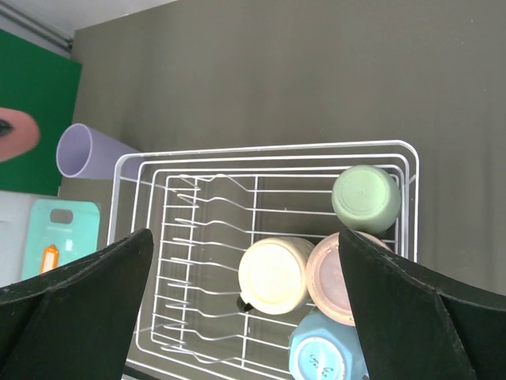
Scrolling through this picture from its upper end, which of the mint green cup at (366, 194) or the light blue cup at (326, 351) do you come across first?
The mint green cup
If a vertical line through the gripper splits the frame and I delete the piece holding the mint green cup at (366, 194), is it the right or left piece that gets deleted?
Right
